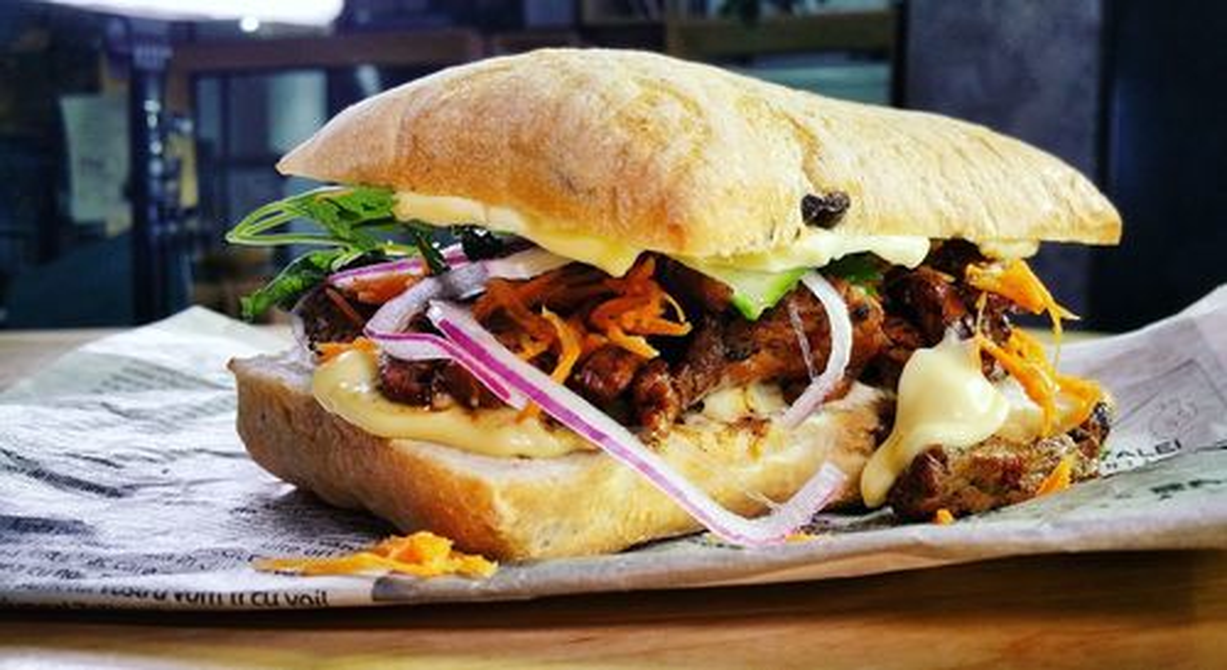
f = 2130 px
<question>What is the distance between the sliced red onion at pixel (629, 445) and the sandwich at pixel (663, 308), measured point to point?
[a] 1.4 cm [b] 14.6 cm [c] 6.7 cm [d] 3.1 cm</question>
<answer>[d]</answer>
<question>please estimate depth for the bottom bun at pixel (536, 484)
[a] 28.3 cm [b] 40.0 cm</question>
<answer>[b]</answer>
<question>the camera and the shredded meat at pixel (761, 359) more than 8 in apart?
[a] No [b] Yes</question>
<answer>[b]</answer>
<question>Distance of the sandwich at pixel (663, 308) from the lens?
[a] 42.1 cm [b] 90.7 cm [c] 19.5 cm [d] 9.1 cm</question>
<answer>[a]</answer>
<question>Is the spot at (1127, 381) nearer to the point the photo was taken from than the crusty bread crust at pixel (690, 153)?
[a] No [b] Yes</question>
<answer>[a]</answer>
